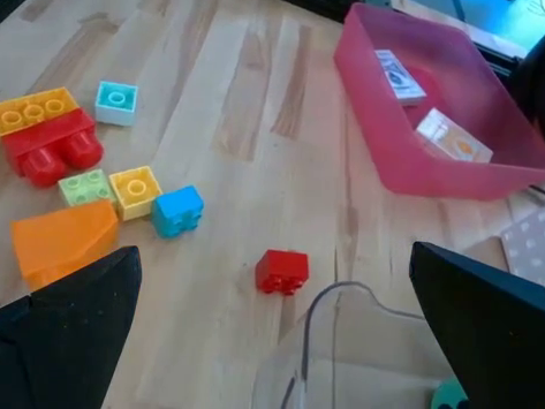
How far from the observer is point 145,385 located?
22.9cm

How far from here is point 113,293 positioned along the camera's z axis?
0.086m

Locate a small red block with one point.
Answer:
(282, 272)

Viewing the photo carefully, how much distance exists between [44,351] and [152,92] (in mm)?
343

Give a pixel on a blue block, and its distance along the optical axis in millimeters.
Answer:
[178, 210], 269 millimeters

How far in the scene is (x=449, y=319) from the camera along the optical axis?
0.093 m

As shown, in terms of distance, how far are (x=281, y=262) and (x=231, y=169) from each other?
0.112m

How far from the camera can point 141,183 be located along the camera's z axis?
28.1cm

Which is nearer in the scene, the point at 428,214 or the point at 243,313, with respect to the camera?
the point at 243,313

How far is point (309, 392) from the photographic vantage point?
0.261m

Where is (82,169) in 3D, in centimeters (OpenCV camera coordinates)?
(-15.2, -2.8, 29.1)

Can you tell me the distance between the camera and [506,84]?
49.2cm

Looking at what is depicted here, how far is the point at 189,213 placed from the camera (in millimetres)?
274

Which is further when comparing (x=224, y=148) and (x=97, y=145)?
(x=224, y=148)

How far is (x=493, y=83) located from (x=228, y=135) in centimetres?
34.8

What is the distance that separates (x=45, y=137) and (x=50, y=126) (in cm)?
1.1

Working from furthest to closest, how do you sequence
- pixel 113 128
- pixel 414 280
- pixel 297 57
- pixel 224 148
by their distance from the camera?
pixel 297 57 > pixel 224 148 > pixel 113 128 > pixel 414 280

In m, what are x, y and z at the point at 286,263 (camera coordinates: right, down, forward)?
(0.010, 0.043, 0.276)

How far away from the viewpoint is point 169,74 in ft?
1.274
